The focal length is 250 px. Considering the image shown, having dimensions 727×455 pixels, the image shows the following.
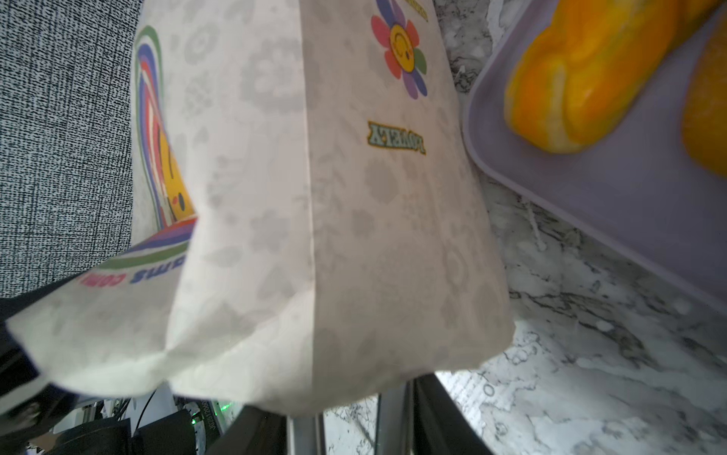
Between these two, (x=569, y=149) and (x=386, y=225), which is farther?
(x=569, y=149)

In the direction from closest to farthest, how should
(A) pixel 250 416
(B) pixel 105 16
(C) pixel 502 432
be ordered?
(A) pixel 250 416 → (C) pixel 502 432 → (B) pixel 105 16

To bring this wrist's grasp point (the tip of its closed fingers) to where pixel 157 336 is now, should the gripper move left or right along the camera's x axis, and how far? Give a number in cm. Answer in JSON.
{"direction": "left", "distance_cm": 4.6}

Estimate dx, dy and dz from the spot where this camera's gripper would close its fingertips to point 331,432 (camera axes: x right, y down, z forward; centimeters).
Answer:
(-1.5, 10.2, 10.0)

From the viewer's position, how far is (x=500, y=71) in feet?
0.440

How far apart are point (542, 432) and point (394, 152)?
13.8cm

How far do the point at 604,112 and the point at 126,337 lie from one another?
168 mm

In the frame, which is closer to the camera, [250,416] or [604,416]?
[250,416]

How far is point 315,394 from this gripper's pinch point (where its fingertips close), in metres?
0.040

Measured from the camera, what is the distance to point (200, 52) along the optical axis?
72 millimetres

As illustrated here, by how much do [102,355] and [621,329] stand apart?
0.177 meters

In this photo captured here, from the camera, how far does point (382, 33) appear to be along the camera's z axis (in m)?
0.092

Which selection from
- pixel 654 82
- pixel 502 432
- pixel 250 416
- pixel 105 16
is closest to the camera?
pixel 250 416

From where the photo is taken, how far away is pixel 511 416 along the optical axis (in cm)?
12.4

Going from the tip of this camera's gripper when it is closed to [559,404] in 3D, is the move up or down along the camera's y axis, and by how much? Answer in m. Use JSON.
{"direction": "down", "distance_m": 0.027}

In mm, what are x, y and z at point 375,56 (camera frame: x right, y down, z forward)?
(7, -50, 84)

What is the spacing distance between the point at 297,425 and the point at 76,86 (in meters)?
0.513

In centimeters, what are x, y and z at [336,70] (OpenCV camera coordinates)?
(-0.4, -3.9, 7.1)

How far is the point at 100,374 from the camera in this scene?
0.064 m

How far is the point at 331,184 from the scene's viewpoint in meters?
0.063

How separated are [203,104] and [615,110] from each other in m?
0.140

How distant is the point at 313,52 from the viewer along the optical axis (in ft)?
0.221

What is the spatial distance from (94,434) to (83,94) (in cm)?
39.5

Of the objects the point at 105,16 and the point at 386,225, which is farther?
the point at 105,16

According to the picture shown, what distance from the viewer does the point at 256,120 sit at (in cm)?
6.3

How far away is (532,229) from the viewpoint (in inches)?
4.89

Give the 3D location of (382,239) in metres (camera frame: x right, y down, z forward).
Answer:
(0.008, 0.005, 0.067)
